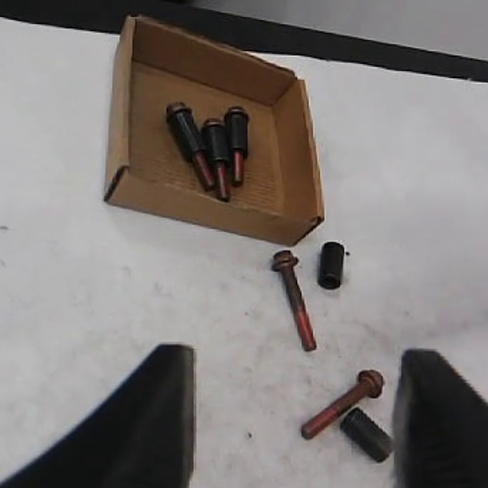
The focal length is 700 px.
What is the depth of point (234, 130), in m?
0.55
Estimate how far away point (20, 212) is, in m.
0.44
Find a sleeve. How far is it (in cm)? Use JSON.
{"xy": [332, 265], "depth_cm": 52.4}
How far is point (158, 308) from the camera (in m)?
0.45
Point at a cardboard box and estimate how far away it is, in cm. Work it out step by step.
Position in the image: (208, 212)
Endpoints: (112, 108), (317, 155)
Span in pixels = √((317 - 112)² + (155 - 108)²) = 210 px
Physical span ≈ 15.9 cm
Depth = focal length · physical span / span in pixels = 700 · 15.9 / 210 = 53.0 cm
